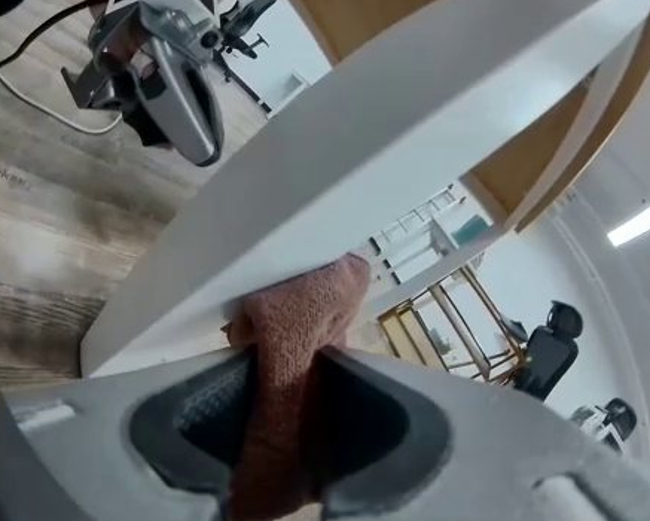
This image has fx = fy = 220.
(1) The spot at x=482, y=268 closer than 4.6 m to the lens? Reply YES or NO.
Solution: YES
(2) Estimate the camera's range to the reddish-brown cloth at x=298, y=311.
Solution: 0.10 m
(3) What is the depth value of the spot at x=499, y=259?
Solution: 3.21 m
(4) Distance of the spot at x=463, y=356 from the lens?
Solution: 1.68 m
